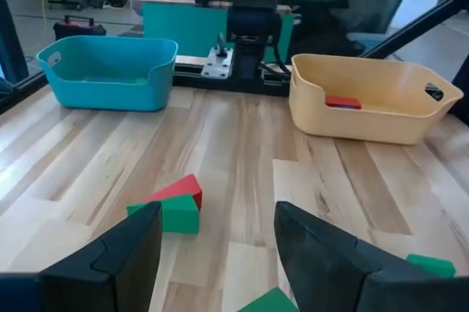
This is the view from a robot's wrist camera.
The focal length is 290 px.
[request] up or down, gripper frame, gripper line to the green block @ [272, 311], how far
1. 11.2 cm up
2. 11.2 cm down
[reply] 2
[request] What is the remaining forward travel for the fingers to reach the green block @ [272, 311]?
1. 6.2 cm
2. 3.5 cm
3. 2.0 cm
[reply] 1
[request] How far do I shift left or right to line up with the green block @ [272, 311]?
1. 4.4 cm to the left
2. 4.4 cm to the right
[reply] 2
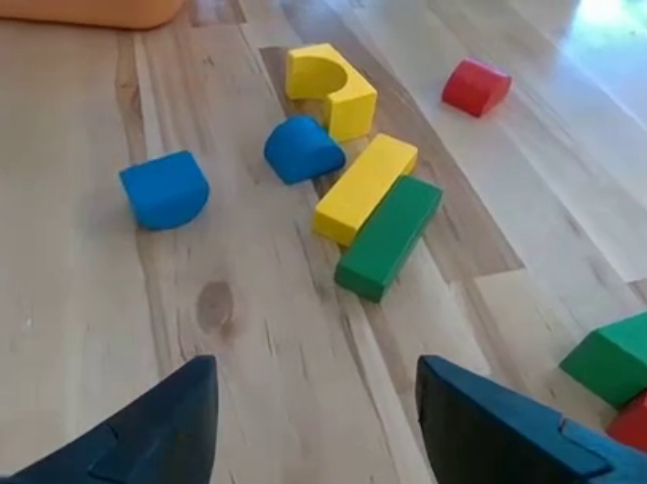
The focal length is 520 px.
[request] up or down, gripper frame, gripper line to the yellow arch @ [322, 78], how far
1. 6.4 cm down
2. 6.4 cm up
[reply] 2
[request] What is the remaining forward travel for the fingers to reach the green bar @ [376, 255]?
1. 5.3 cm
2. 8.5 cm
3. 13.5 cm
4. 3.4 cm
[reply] 3
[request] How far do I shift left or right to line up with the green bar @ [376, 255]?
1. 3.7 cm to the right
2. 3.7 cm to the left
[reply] 1
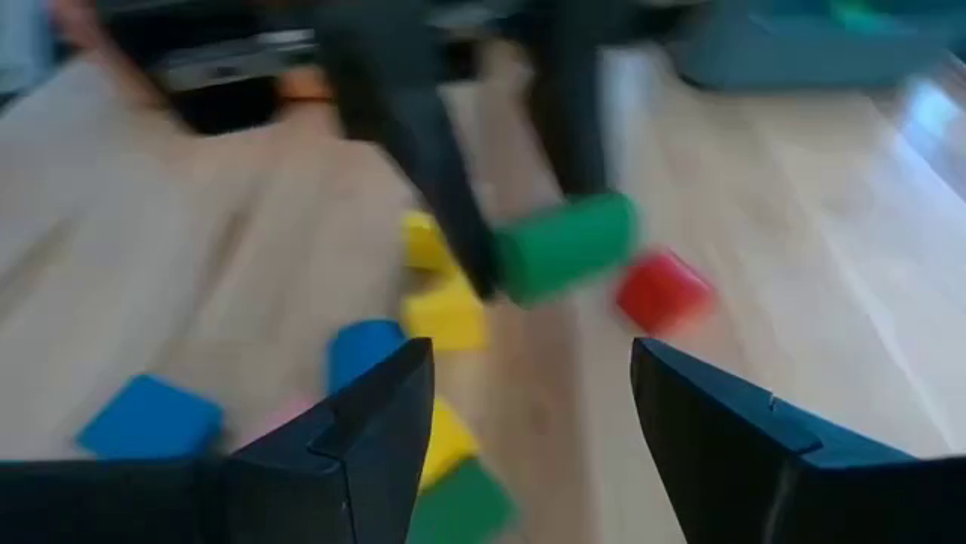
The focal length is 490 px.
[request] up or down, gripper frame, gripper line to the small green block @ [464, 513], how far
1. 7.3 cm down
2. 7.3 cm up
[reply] 1
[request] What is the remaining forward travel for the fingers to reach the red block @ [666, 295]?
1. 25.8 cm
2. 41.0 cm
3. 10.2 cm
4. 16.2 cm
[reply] 3
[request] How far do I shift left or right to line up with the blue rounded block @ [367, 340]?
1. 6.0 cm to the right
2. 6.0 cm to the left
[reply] 2
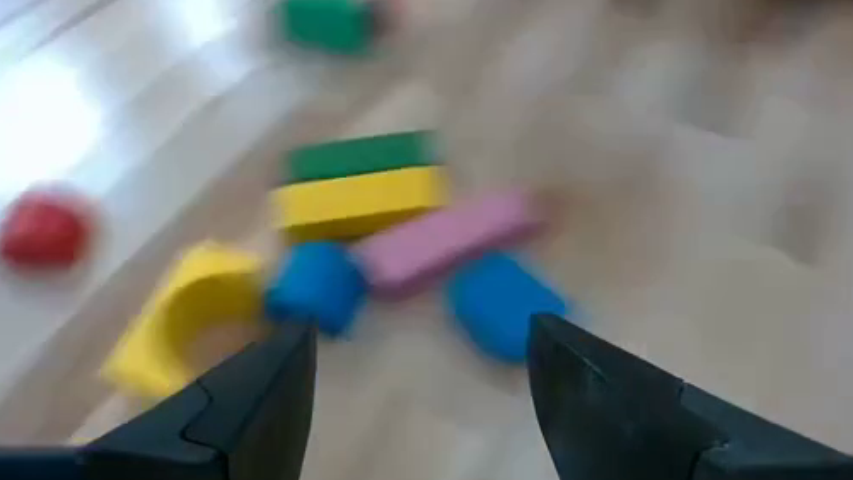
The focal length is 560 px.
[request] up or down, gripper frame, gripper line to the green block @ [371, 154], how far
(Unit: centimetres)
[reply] 0.4 cm up
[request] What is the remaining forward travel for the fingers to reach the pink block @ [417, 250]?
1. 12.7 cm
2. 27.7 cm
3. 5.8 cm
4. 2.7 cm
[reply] 1
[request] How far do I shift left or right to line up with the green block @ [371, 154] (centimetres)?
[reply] 1.4 cm to the left
